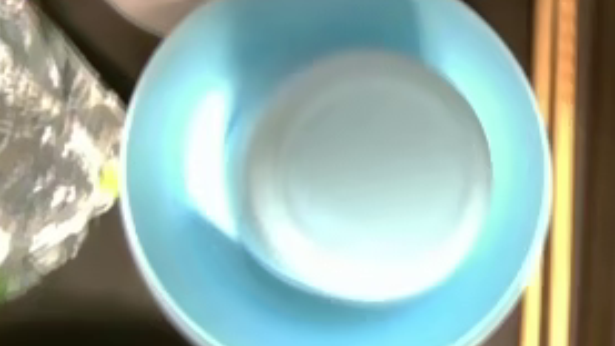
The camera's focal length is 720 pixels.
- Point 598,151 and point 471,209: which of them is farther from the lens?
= point 598,151
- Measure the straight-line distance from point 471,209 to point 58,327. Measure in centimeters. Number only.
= 14.6
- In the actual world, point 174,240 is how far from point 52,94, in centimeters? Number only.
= 5.9
